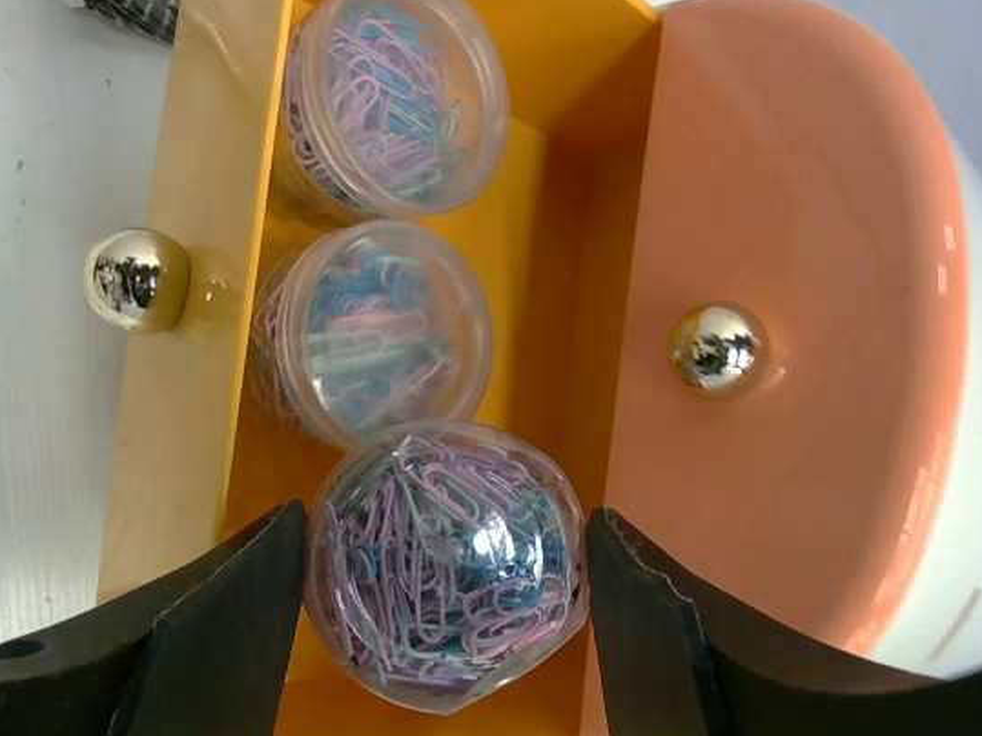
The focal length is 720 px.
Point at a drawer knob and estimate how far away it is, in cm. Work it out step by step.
Location: (139, 268)
Opposite edges: (84, 281), (188, 281)
Apparent span = 188 - 84 = 104 px
True span ≈ 2.1 cm
Distance from the camera = focal length × true span / apparent span = 720 × 2.1 / 104 = 14.5 cm
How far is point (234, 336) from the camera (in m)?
0.134
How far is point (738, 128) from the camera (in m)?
0.179
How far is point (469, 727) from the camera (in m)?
0.187
